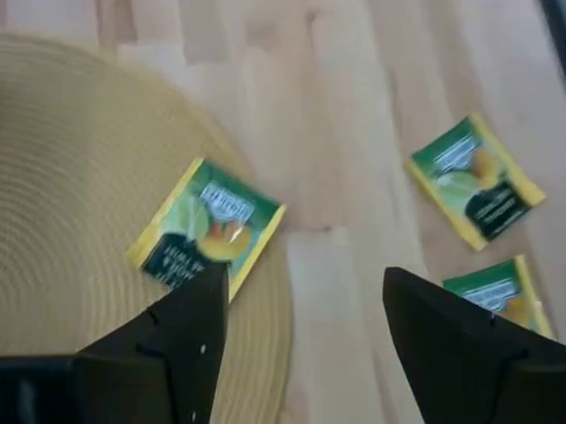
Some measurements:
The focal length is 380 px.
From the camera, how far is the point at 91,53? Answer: 9.7 inches.
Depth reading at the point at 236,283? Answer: 8.7 inches.
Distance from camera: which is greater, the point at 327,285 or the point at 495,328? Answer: The point at 327,285.
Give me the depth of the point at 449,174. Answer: 10.0 inches.
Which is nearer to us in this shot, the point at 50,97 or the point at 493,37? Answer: The point at 50,97.
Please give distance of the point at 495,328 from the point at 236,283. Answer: 6.5 inches.
